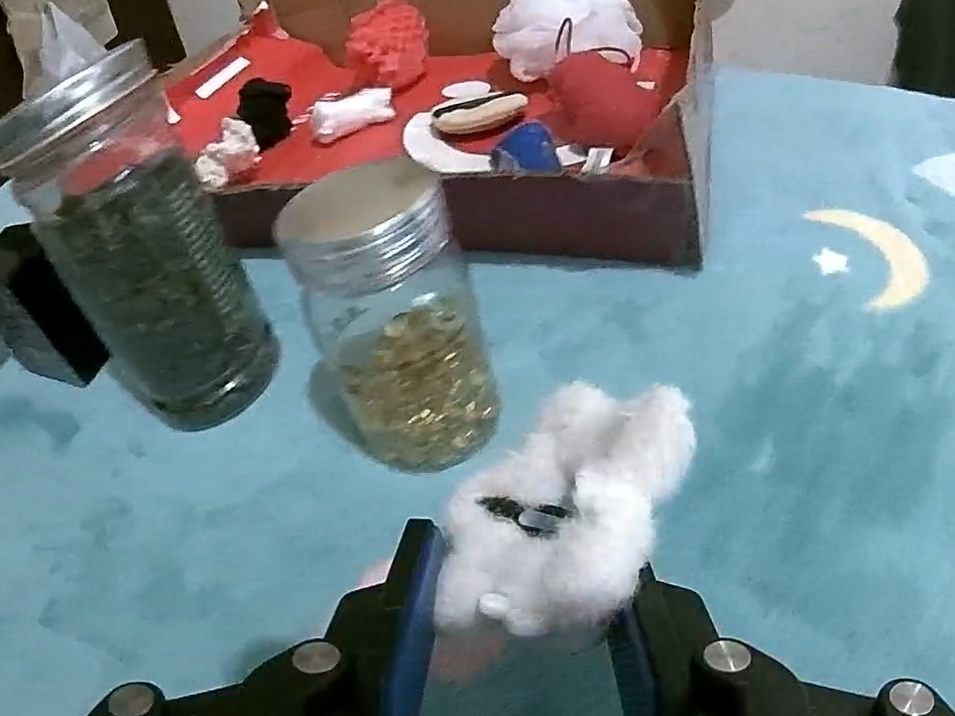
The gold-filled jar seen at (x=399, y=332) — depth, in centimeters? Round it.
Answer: 14cm from the camera.
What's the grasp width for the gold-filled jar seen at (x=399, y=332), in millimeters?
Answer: Approximately 43mm.
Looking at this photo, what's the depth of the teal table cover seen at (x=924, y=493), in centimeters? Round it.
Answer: Close to 14cm.
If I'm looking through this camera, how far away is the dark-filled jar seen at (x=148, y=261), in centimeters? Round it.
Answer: Its depth is about 16cm.
